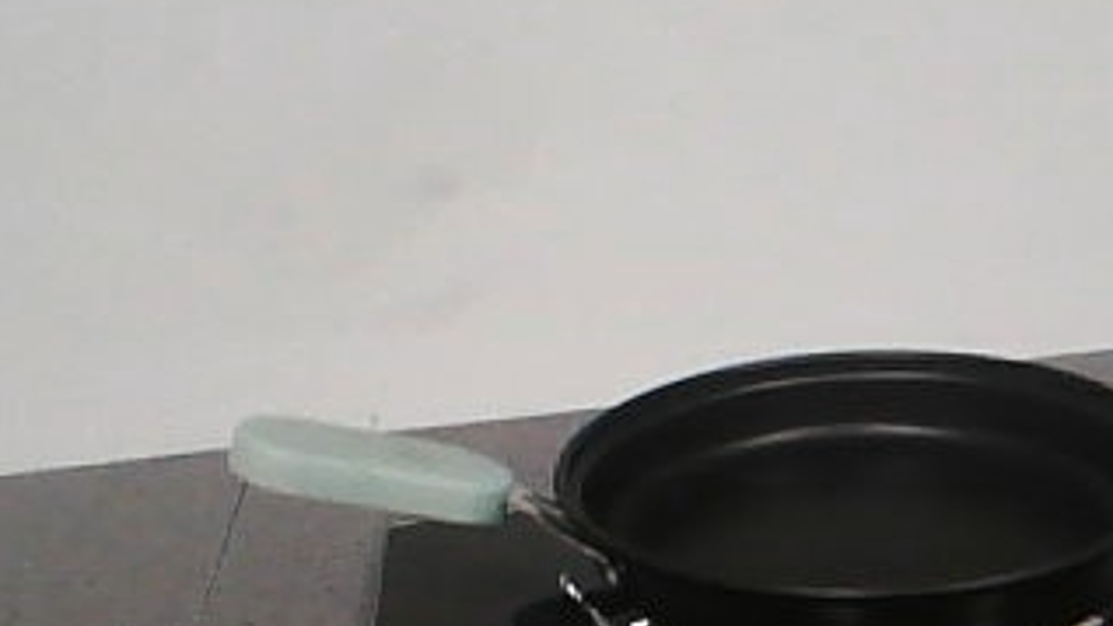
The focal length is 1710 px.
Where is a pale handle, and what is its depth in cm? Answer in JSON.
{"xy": [302, 459], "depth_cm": 38.8}
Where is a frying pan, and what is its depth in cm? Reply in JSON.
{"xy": [869, 512], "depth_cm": 49.3}
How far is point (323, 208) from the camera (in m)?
0.675
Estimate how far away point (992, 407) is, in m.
0.517
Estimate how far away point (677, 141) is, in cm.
68.6
